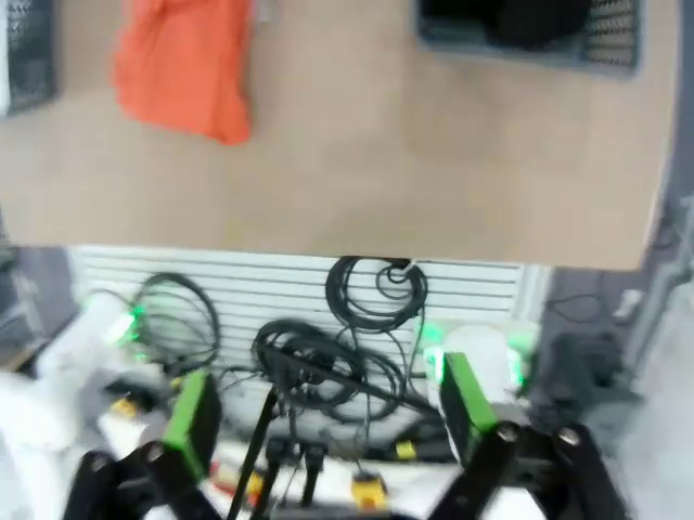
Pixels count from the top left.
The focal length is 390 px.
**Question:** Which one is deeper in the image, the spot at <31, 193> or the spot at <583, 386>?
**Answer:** spot at <583, 386>

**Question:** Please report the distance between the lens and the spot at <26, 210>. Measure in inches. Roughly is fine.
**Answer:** 23

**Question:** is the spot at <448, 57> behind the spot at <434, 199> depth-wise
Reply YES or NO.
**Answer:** NO.

